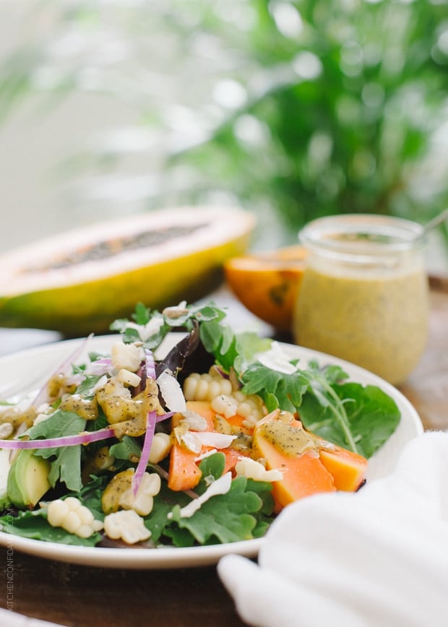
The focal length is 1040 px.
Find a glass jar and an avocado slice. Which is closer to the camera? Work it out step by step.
Glass jar: at (364, 292), depth ≈ 57.7 cm
Avocado slice: at (27, 479), depth ≈ 42.3 cm
Comparison: 42.3 < 57.7
Closer: avocado slice
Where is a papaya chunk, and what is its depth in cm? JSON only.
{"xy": [293, 472], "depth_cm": 42.8}
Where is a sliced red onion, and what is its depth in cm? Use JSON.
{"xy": [144, 451], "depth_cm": 42.3}
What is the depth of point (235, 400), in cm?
46.4
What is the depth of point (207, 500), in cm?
41.6
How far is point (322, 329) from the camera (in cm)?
59.3
